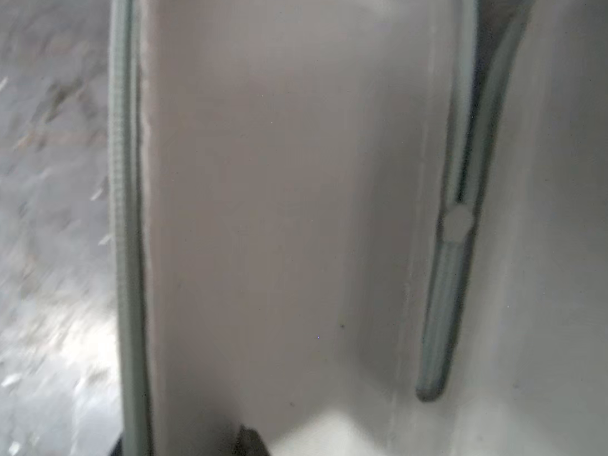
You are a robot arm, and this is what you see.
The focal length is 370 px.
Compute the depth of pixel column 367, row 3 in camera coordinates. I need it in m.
About 0.103 m
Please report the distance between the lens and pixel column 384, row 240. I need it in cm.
About 11.4 cm
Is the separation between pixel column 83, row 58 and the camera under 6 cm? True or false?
False
